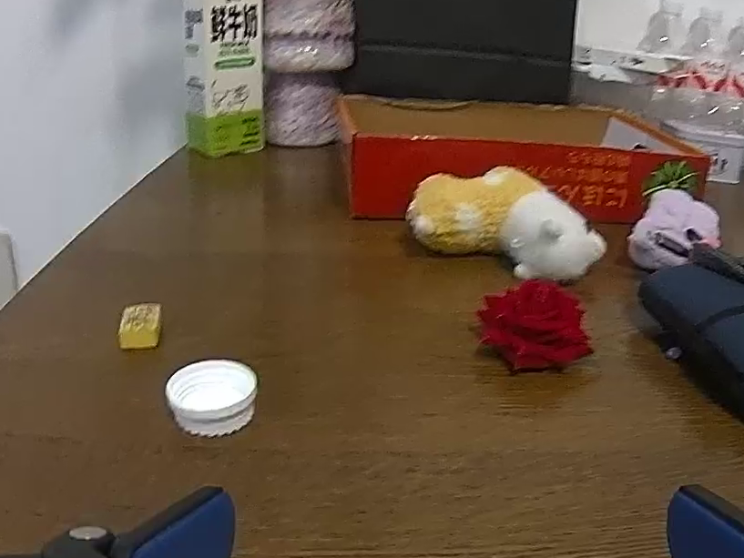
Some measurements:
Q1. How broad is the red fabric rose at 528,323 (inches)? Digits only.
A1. 2.2

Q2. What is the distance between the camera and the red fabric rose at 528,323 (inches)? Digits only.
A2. 13.6

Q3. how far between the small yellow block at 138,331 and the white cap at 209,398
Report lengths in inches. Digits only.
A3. 3.5

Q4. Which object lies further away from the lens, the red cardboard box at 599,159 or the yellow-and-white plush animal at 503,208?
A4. red cardboard box

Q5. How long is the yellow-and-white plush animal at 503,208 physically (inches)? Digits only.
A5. 5.5

